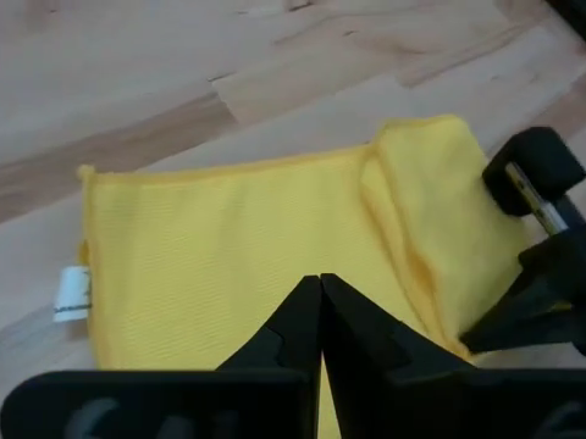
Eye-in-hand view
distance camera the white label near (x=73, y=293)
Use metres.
I'd estimate 0.170 m.
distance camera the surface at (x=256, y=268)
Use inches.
Roughly 8.1 in from the viewpoint.
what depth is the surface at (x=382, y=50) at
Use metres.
I'd estimate 0.323 m.
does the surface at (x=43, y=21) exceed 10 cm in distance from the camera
Yes.
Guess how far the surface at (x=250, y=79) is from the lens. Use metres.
Depth: 0.258 m.
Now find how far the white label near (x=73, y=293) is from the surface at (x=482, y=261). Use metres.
Straight line: 0.231 m.
